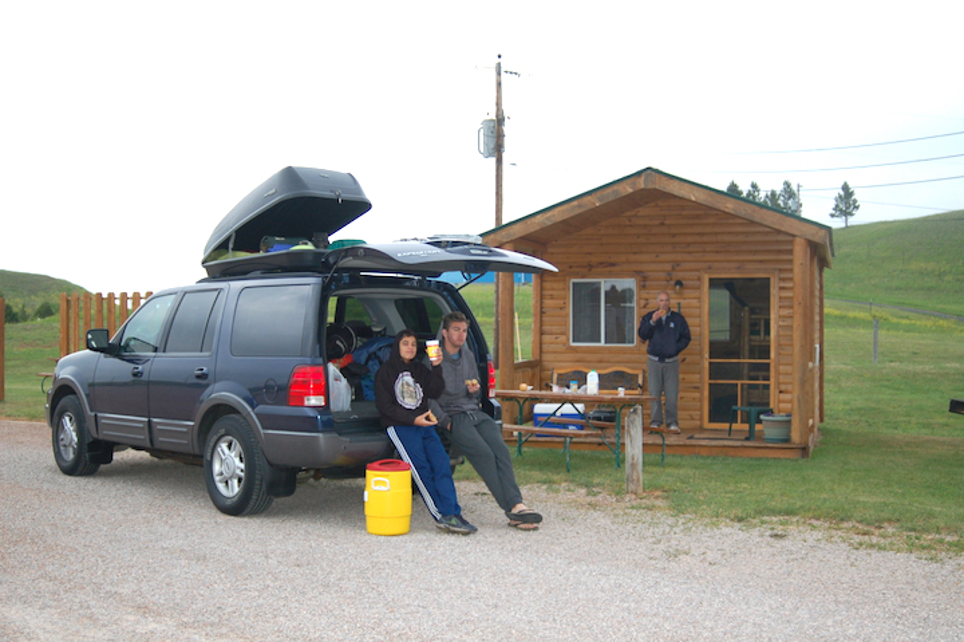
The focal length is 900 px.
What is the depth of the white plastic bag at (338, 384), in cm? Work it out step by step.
Opposite edges: (331, 362), (333, 412)
Physical size ≈ 36.2 cm
Size in the image = √((333 − 331)² + (412 − 362)²) = 50 px
Depth = focal length × physical size / size in the image = 900 × 36.2 / 50 = 651.6 cm
